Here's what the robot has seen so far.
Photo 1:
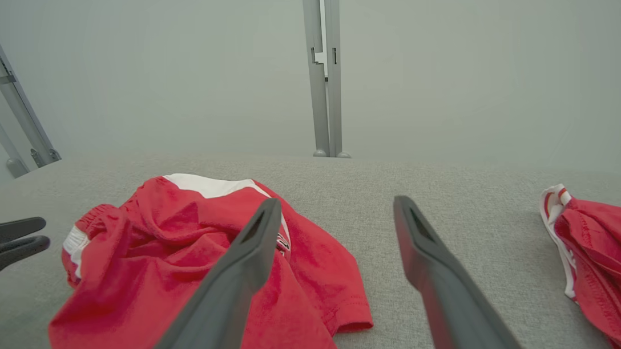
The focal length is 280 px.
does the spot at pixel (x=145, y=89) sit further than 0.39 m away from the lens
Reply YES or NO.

YES.

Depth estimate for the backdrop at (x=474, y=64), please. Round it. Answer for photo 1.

0.60 m.

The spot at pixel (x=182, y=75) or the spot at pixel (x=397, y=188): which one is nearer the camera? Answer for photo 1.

The spot at pixel (x=397, y=188).

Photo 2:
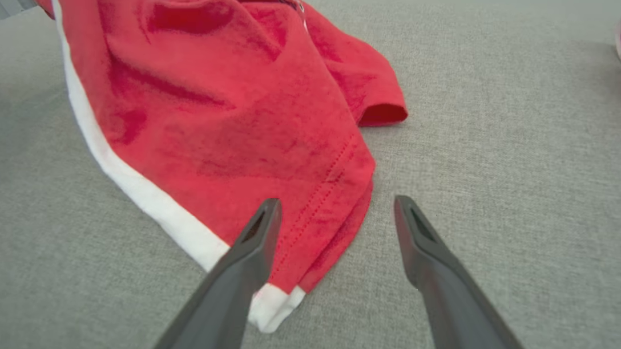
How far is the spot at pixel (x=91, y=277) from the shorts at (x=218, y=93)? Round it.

0.11 m.

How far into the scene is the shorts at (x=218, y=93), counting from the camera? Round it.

0.15 m.

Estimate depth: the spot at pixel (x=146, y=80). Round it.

0.16 m.

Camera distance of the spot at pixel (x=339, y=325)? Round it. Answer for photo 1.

0.18 m.

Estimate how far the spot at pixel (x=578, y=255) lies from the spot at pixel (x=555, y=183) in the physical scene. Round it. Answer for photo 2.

0.04 m.

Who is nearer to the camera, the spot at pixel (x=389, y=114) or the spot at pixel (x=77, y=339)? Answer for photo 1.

The spot at pixel (x=77, y=339).

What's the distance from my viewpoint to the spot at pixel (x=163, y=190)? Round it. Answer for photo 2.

0.15 m.

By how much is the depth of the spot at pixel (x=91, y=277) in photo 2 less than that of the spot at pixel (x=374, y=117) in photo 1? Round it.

0.57 m.

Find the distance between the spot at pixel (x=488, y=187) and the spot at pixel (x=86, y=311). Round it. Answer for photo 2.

0.21 m.

